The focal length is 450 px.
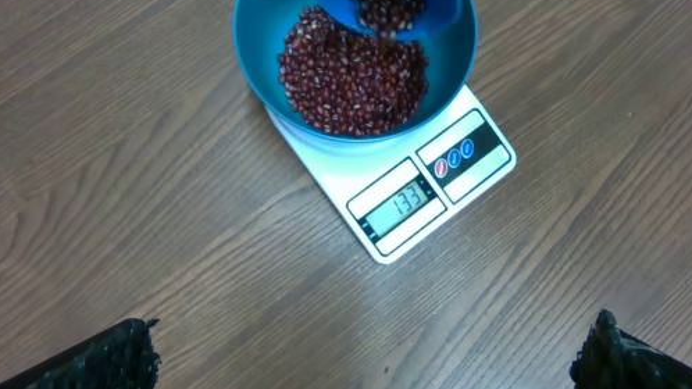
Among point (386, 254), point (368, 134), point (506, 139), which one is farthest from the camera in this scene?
point (506, 139)

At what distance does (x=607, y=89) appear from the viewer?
0.406m

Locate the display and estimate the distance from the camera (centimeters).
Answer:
[395,199], 37.3 centimeters

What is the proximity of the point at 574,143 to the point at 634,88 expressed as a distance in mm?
84

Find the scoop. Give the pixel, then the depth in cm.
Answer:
(446, 21), 25.9 cm

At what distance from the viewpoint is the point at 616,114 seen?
1.319ft

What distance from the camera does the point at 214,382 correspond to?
1.210 feet

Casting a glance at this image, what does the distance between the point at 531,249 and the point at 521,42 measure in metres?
0.194

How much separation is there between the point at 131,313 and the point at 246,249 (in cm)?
10.4

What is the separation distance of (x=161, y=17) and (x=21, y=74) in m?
0.129

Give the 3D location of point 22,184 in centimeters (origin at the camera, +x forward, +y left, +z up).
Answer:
(39.3, 27.0, 0.9)

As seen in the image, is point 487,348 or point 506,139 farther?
point 506,139

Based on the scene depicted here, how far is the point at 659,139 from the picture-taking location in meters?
0.399

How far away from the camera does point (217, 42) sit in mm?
412

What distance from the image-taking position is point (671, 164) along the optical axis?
395 millimetres

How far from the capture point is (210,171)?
0.394 metres

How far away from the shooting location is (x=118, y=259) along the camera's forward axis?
383mm

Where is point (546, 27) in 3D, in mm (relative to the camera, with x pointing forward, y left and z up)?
(415, -192, 160)
